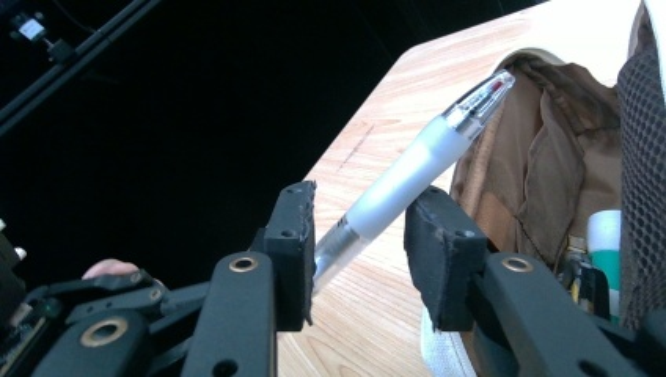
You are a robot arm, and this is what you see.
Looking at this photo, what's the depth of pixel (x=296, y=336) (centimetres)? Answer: 31.1
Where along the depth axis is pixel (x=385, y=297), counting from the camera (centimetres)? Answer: 27.4
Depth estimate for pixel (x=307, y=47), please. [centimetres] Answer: 122.9
